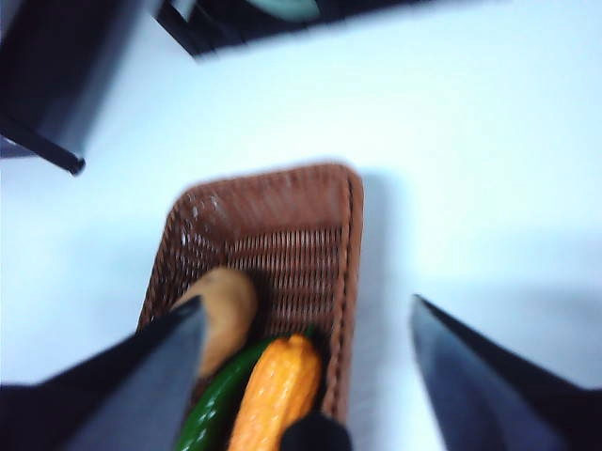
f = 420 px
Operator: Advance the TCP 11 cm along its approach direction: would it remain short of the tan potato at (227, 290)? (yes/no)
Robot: yes
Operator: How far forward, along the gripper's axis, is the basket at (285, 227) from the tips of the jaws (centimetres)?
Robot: 26.2 cm
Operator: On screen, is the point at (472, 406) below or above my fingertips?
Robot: below
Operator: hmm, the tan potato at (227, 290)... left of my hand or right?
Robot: left
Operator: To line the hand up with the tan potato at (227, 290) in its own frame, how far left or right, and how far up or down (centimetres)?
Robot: left: 6.4 cm / down: 9.5 cm
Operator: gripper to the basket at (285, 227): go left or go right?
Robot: left
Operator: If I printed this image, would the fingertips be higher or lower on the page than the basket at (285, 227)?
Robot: lower
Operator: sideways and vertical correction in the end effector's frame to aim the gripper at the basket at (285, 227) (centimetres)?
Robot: left: 2.2 cm / down: 7.4 cm
